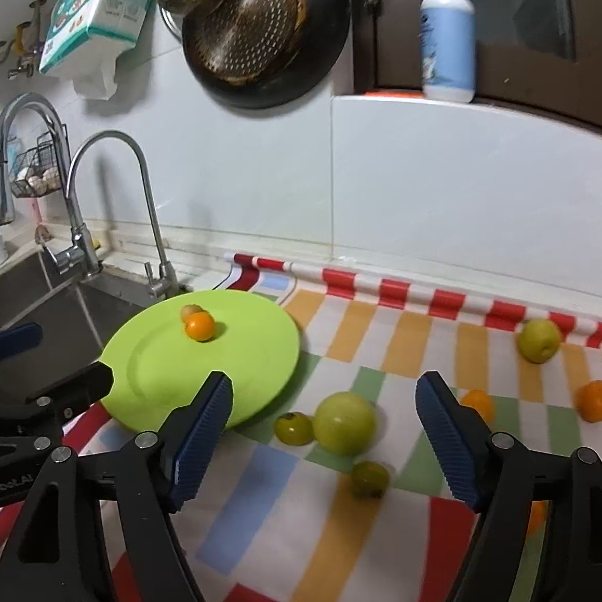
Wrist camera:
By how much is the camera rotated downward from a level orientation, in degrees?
33 degrees

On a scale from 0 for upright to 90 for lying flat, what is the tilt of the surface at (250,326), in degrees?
72 degrees

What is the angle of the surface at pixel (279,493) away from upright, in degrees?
90 degrees

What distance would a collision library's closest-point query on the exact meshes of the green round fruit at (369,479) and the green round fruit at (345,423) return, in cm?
1.3 cm

